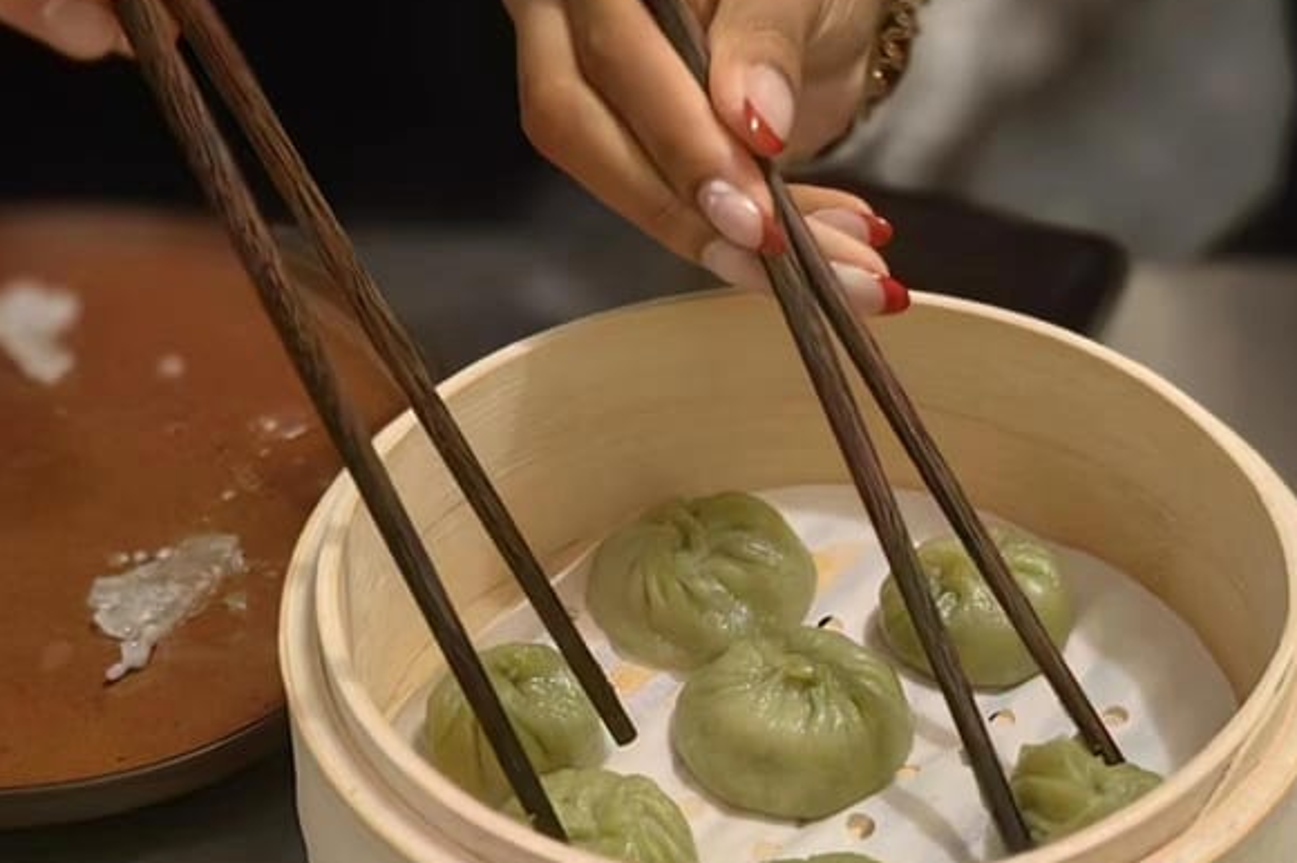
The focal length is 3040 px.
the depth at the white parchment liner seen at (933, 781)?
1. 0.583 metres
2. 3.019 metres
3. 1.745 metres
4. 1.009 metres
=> 1
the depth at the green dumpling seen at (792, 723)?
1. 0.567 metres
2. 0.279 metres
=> 1
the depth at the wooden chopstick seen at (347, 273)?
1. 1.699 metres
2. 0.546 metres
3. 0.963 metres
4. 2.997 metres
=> 2
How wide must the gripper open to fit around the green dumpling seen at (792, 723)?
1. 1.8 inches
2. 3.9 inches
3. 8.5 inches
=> 1
